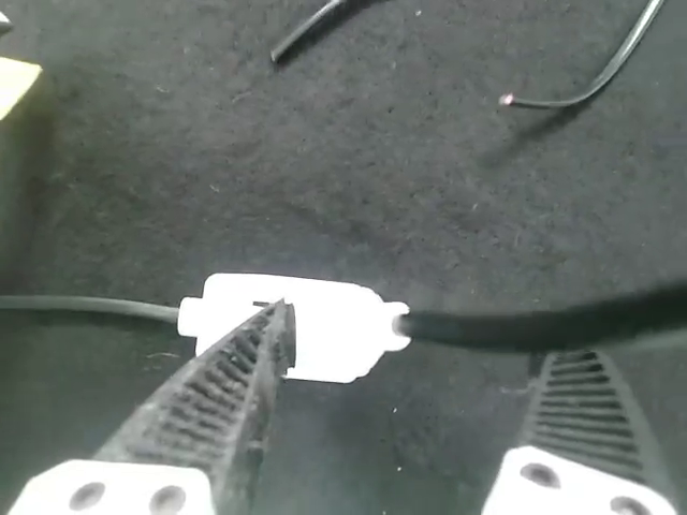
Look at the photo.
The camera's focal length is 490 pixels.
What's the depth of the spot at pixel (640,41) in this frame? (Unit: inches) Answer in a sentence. The spot at pixel (640,41) is at a depth of 7.3 in.
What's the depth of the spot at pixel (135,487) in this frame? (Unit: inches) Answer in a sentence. The spot at pixel (135,487) is at a depth of 2.8 in.
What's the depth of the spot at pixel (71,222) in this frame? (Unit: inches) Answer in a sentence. The spot at pixel (71,222) is at a depth of 6.4 in.
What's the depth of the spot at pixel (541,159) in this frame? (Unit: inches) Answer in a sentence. The spot at pixel (541,159) is at a depth of 7.0 in.
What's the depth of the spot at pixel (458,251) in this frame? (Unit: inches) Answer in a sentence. The spot at pixel (458,251) is at a depth of 6.7 in.
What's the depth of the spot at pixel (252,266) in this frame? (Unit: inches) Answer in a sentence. The spot at pixel (252,266) is at a depth of 6.5 in.
